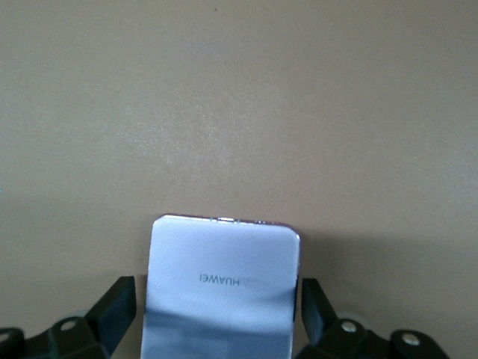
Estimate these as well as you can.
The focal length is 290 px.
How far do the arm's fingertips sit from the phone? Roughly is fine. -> I estimate 1 inch.
